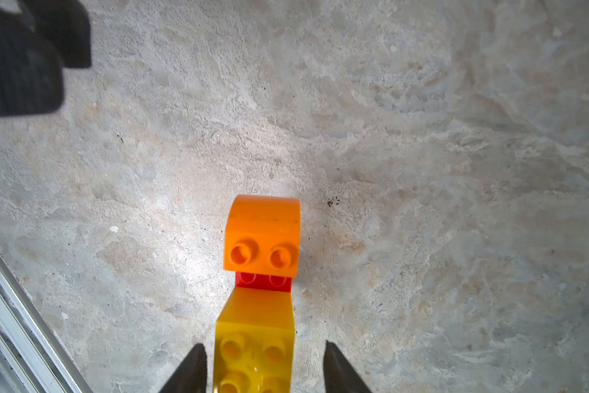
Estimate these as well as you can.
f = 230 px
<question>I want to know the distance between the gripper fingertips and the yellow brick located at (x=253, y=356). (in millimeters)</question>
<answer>Approximately 4 millimeters.</answer>
